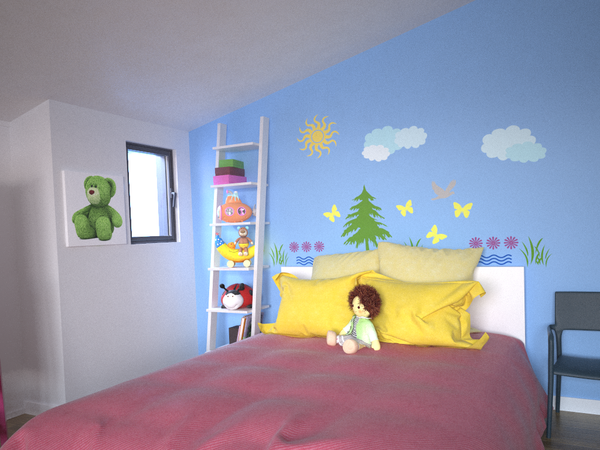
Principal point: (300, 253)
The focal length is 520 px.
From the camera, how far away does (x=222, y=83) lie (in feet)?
10.7

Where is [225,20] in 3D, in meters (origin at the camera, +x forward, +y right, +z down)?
(2.56, -0.37, -1.15)

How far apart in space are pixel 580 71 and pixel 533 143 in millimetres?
426

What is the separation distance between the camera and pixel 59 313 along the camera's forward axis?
2982mm

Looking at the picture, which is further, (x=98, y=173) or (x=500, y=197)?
(x=98, y=173)

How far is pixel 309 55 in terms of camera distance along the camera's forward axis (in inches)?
125

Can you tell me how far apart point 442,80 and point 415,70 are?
18cm

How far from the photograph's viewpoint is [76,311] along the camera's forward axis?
3.07 metres

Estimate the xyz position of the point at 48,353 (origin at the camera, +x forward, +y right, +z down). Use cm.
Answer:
(305, -148, 58)

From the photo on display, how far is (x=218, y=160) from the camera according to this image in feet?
12.2

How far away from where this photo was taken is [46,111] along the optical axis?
116 inches

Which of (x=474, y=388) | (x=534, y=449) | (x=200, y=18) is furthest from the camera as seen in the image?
(x=200, y=18)

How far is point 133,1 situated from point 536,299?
2.55 metres

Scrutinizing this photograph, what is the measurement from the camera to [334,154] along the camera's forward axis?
3446 millimetres

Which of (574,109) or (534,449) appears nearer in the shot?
(534,449)

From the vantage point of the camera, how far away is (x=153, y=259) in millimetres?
3640

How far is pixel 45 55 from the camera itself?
249 centimetres

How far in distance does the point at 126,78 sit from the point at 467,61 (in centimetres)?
196

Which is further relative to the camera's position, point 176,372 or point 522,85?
point 522,85

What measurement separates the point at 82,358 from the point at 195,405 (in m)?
1.65

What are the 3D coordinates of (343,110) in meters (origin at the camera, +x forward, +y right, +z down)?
(3.40, 0.28, -0.94)

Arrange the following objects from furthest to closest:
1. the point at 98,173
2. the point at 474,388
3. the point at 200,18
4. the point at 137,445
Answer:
1. the point at 98,173
2. the point at 200,18
3. the point at 474,388
4. the point at 137,445

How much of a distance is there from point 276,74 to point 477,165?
1.38 metres
